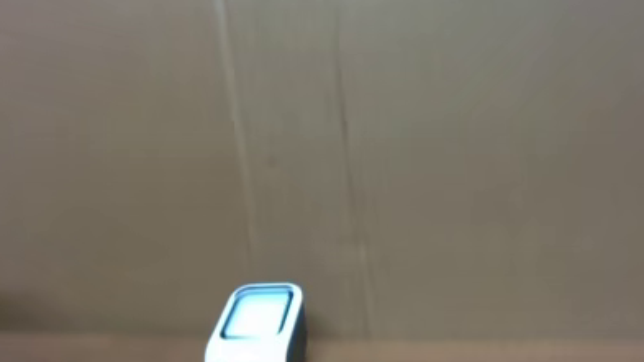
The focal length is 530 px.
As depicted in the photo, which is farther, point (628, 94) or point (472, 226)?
point (472, 226)

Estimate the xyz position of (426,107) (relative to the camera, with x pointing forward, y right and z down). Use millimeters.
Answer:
(596, 118, -82)

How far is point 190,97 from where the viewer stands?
686mm

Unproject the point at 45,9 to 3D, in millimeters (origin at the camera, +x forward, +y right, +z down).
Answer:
(733, -374, -232)

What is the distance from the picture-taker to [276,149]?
0.662 m

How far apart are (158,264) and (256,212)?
0.589 feet

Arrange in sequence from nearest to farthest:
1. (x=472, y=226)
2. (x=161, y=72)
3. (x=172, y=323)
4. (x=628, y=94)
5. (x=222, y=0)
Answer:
1. (x=628, y=94)
2. (x=472, y=226)
3. (x=222, y=0)
4. (x=161, y=72)
5. (x=172, y=323)

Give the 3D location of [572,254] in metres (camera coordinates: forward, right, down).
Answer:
(0.575, 0.276, 0.081)

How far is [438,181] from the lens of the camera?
60.7 cm

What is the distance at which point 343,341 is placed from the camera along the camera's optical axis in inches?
26.03

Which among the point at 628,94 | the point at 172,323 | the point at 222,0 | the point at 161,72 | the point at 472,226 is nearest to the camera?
the point at 628,94

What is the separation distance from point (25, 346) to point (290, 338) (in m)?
0.480

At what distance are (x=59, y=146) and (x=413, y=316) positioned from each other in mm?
548

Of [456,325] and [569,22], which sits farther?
[456,325]

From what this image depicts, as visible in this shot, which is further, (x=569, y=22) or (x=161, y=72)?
(x=161, y=72)

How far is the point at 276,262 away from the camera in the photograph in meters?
0.691

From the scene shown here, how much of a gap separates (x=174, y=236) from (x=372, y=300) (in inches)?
11.28

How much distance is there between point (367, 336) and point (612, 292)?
28.9cm

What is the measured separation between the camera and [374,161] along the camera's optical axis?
0.626 metres

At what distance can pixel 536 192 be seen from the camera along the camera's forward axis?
576 mm

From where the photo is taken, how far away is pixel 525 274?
59.4 centimetres

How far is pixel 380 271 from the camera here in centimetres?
64.8

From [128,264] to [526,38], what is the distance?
1.974 feet
